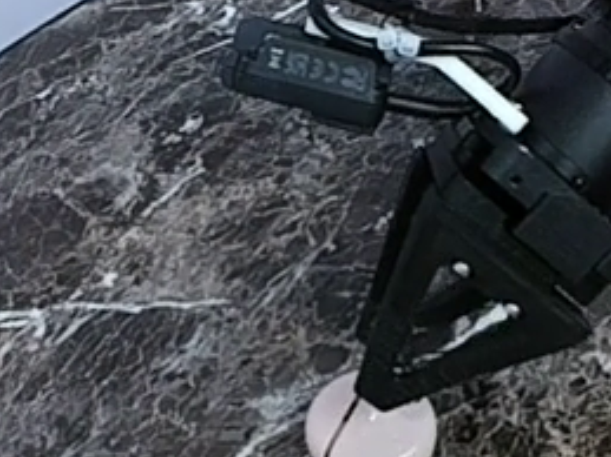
Query: Distance, the spot at pixel (156,349) to the spot at pixel (5,347)?
a) 0.038 m
b) 0.078 m
Result: b)
Query: does the spot at pixel (182,429) exceed 0.5 m in distance from the camera
a) No
b) Yes
Result: a)
Query: How far is the spot at pixel (461,415) from where the picture was taken?
a) 0.504 m
b) 0.317 m
Result: b)
Query: Relative to the camera, is the spot at pixel (156,349) nearer than the spot at pixel (199,60)?
a) Yes
b) No
Result: a)
Query: Depth to the spot at pixel (133,352), please.
a) 0.164 m
b) 0.777 m
c) 0.357 m
Result: c)
Query: Can you estimate how far the spot at pixel (461,415) is from the spot at pixel (133,352)?
a) 0.104 m
b) 0.148 m
Result: b)
Query: How far is it from the spot at pixel (182,429) over to the spot at pixel (199,60)?
a) 0.246 m
b) 0.549 m
c) 0.368 m
d) 0.821 m
Result: a)
Query: What's the depth to the spot at pixel (161,359)?
a) 0.774 m
b) 1.698 m
c) 0.353 m
d) 3.725 m
Result: c)
